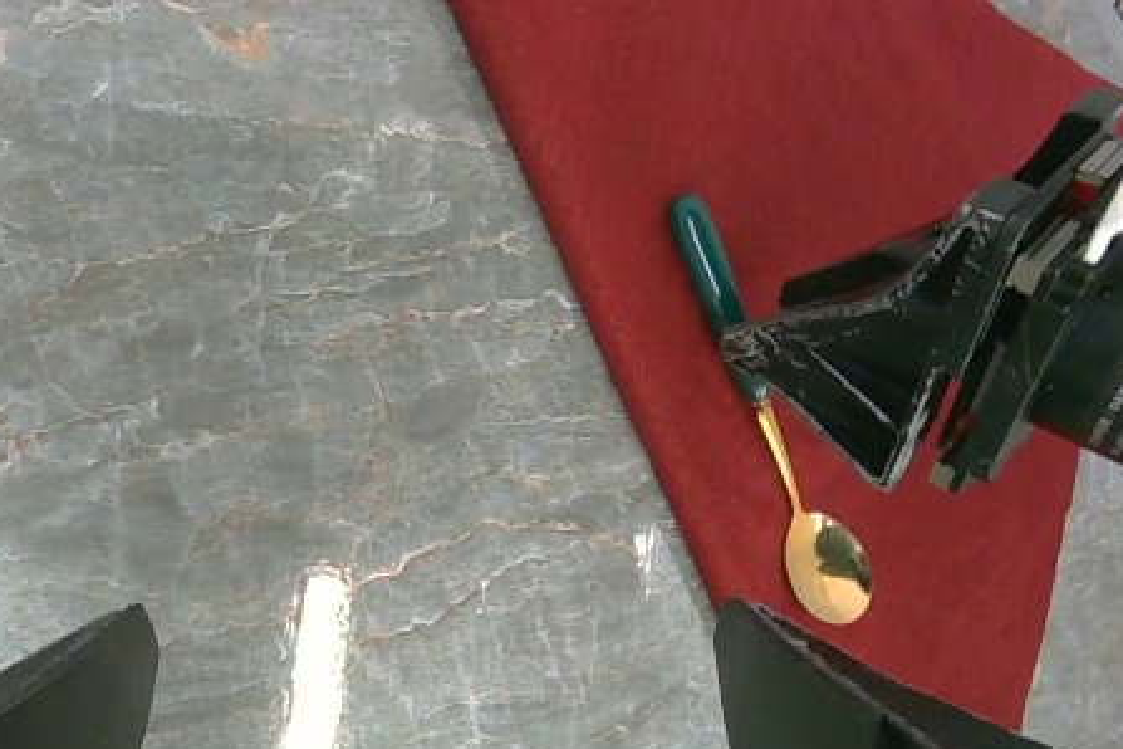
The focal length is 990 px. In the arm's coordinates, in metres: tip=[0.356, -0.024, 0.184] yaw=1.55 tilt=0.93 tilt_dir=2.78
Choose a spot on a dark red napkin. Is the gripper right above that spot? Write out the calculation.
Dark red napkin: pixel (772, 61)
Where the gripper would land: (210, 555)
Error right in the picture ~ 0.220 m
Error up in the picture ~ 0.190 m
Picture right, in the arm's axes = (cos(yaw), sin(yaw)) = (cos(1.55), sin(1.55)) = (0.021, 1.000)
Picture up, in the arm's axes = (-sin(yaw), cos(yaw)) = (-1.000, 0.021)
Move = error right * picture right + error up * picture up = 0.220 * (0.021, 1.000) + 0.190 * (-1.000, 0.021) = (-0.185, 0.224) m
Target = tip + move = (0.356, -0.024) + (-0.185, 0.224) = (0.171, 0.200) m
Length of the move = sqrt((-0.185)**2 + 0.224**2) = 0.291 m
Lined up (within 0.02 m)? 0.291 >= 0.02, so no
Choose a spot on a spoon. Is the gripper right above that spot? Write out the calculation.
Spoon: pixel (822, 554)
Where the gripper would land: (210, 555)
Error right in the picture ~ 0.247 m
Error up in the picture ~ -0.006 m
Picture right, in the arm's axes = (cos(yaw), sin(yaw)) = (cos(1.55), sin(1.55)) = (0.021, 1.000)
Picture up, in the arm's axes = (-sin(yaw), cos(yaw)) = (-1.000, 0.021)
Move = error right * picture right + error up * picture up = 0.247 * (0.021, 1.000) + (-0.006) * (-1.000, 0.021) = (0.011, 0.247) m
Target = tip + move = (0.356, -0.024) + (0.011, 0.247) = (0.367, 0.223) m
Length of the move = sqrt(0.011**2 + 0.247**2) = 0.247 m
Lined up (within 0.02 m)? 0.247 >= 0.02, so no
